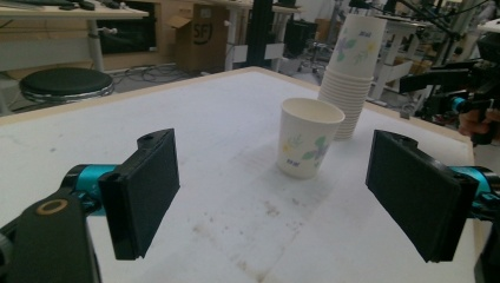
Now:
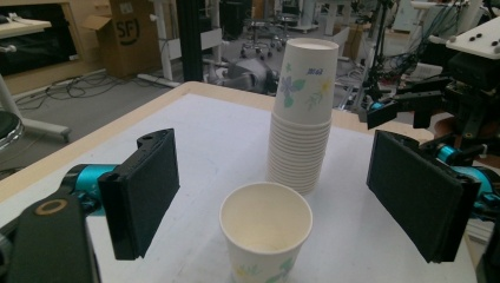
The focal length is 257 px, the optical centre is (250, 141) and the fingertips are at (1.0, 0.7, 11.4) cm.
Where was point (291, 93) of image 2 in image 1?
[344, 50]
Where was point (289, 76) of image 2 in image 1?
[344, 37]
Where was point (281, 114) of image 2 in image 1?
[333, 67]
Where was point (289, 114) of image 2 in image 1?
[339, 67]
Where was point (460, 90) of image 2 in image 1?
[484, 67]
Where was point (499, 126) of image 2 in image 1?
out of view
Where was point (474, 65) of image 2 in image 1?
[497, 42]
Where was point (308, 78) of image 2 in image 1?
[358, 38]
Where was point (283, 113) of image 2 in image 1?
[335, 66]
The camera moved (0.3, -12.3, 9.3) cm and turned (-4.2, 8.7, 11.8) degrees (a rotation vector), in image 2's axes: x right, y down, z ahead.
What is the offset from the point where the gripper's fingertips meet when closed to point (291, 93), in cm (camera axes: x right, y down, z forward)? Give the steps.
Same point in image 1: (344, 50)
Lens distortion: small
Without the rotation = (344, 50) rotated by (4.2, -8.7, -11.8) degrees = (282, 19)
Shift in y = 19 - 93 = -74 px
Pixels from centre = 19 - 141 = -122 px
Depth = (focal length * move down - pixels from centre * move ahead) / shift = (257 * (-12.3) - (-122) * 9.3) / (-74) = (-3161.1 - (-1134.6)) / (-74) = -2026.5 / (-74) = 27.4 cm
Right of the camera = (x - centre x) * depth / focal length = (291 - 250) * 27.4 / 257 = 4.4 cm
Down from the camera = (y - centre y) * depth / focal length = (93 - 141) * 27.4 / 257 = -5.1 cm
From the fingertips = (right, down, depth) - fingertips = (4.4, -5.1, 27.4) - (1.0, 0.7, 11.4) = (3.4, -5.8, 16.0) cm
Between the fingers? no
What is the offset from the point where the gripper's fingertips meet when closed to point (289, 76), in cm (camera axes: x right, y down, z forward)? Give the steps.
Same point in image 1: (344, 37)
Lens distortion: small
Without the rotation = (344, 37) rotated by (4.2, -8.7, -11.8) degrees = (280, 6)
Shift in y = 6 - 76 = -70 px
Pixels from centre = 6 - 141 = -135 px
Depth = (focal length * move down - pixels from centre * move ahead) / shift = (257 * (-12.3) - (-135) * 9.3) / (-70) = (-3161.1 - (-1255.5)) / (-70) = -1905.6 / (-70) = 27.2 cm
Right of the camera = (x - centre x) * depth / focal length = (289 - 250) * 27.2 / 257 = 4.1 cm
Down from the camera = (y - centre y) * depth / focal length = (76 - 141) * 27.2 / 257 = -6.9 cm
From the fingertips = (right, down, depth) - fingertips = (4.1, -6.9, 27.2) - (1.0, 0.7, 11.4) = (3.1, -7.6, 15.8) cm
Between the fingers? no
